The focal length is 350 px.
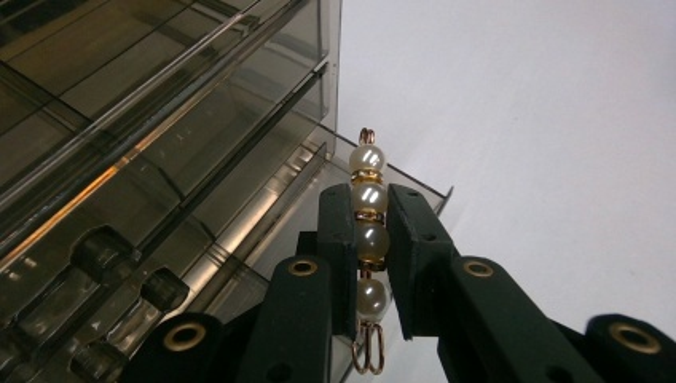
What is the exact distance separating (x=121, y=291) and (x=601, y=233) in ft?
0.725

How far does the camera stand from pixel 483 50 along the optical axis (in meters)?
0.246

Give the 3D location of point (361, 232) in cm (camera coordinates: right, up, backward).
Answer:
(0.6, -1.1, -9.2)

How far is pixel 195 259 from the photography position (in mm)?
129

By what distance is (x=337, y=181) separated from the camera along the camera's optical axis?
0.628 feet

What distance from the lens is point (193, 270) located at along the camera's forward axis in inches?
5.22

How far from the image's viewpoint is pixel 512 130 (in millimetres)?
214

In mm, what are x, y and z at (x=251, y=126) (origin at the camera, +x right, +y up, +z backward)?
(-29, 22, -116)

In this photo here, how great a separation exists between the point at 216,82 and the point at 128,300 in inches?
2.80

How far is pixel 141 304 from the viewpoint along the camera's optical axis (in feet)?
0.357

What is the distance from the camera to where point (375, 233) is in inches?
3.62

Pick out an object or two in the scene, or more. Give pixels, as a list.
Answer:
- smoky clear plastic organiser box (158, 150)

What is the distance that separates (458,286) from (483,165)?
0.153 m

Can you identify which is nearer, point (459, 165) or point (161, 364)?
point (161, 364)

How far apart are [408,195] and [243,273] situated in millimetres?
103

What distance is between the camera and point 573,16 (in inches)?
10.51

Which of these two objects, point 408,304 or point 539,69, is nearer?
point 408,304

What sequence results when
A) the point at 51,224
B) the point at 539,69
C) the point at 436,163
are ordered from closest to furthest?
the point at 51,224 < the point at 436,163 < the point at 539,69
